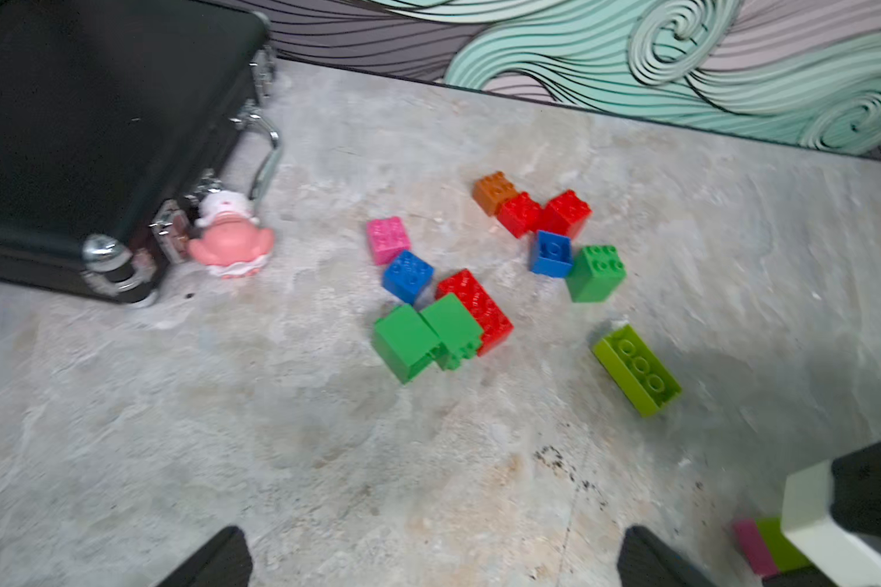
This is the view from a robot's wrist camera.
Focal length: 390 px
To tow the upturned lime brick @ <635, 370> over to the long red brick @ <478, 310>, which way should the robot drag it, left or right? left
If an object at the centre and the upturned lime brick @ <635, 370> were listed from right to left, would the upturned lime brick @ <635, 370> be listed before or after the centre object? before
